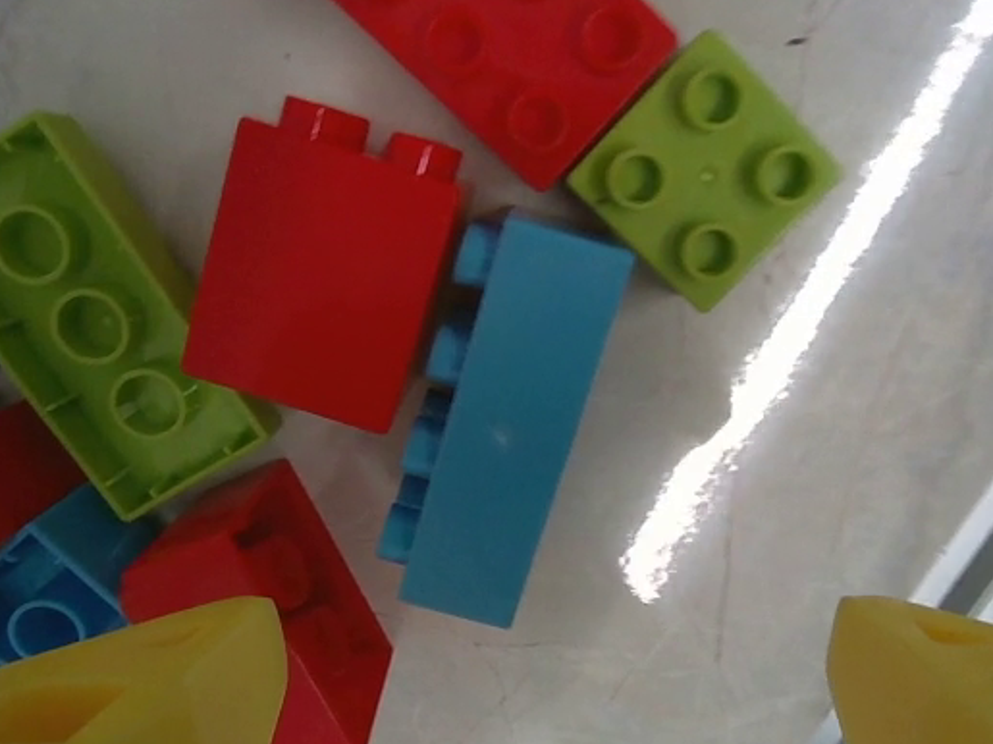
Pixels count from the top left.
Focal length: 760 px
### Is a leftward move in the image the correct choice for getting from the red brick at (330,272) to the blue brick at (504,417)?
no

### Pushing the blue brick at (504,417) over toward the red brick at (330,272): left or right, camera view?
left

